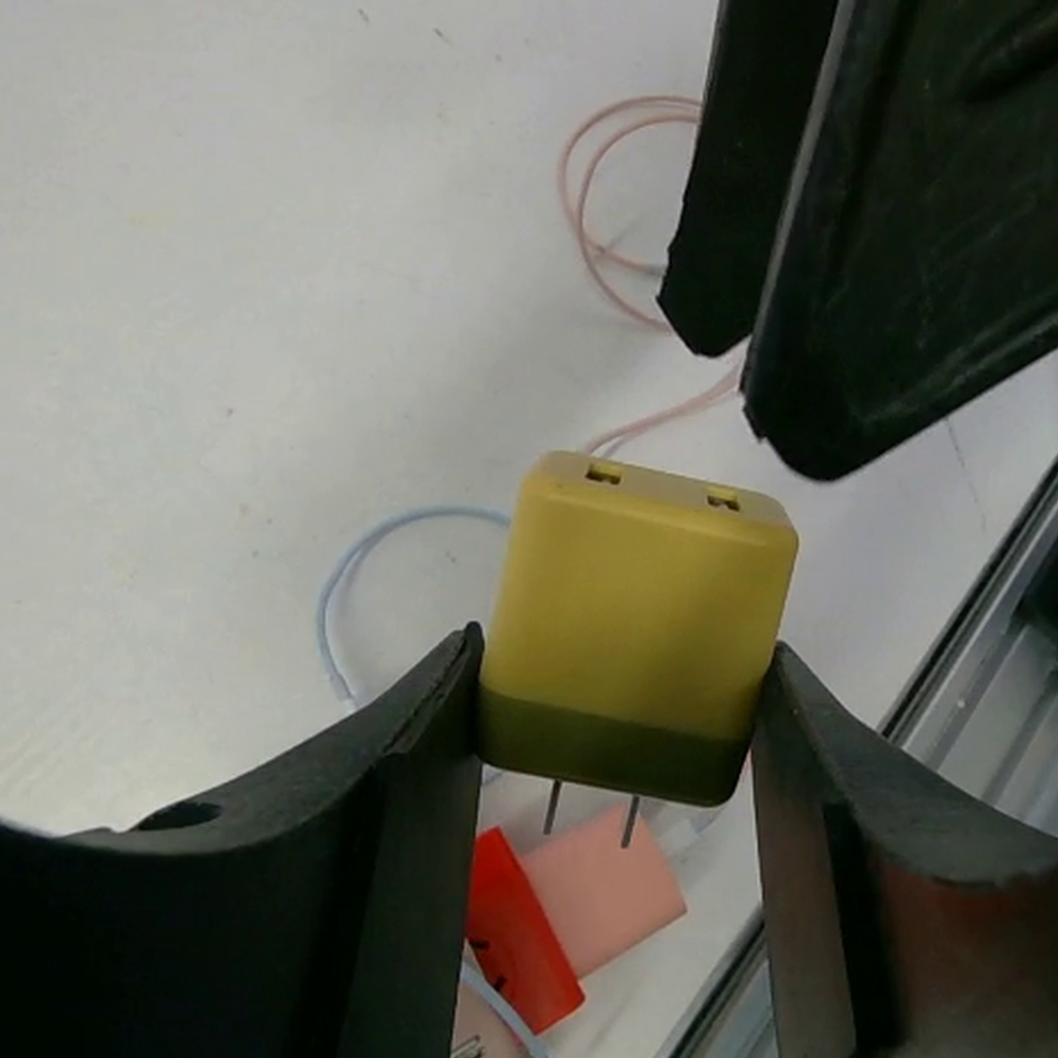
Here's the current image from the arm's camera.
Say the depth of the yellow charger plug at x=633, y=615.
12.3 centimetres or so.

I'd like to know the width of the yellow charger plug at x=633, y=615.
Around 3.9 centimetres, I'd say.

